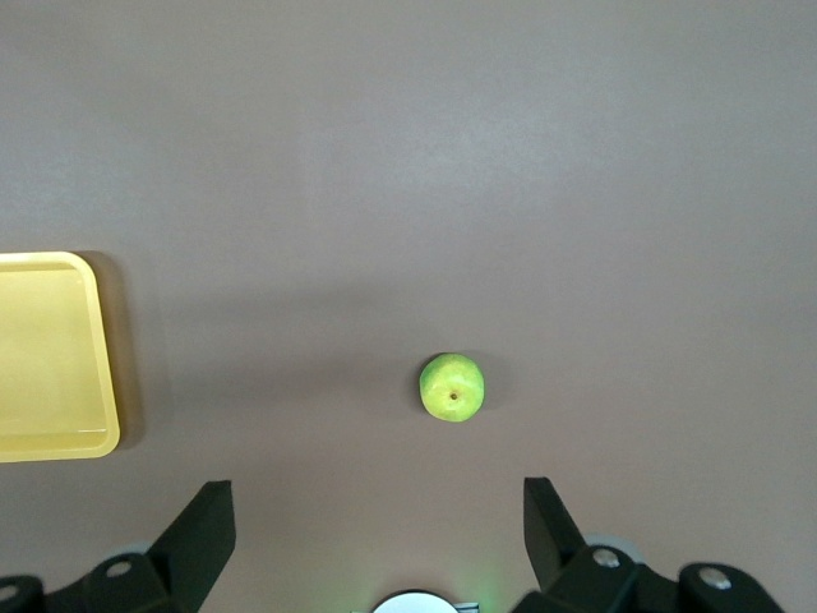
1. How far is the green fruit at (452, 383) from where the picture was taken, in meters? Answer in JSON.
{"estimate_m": 0.586}
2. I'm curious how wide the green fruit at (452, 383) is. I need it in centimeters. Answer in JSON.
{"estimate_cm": 7.5}
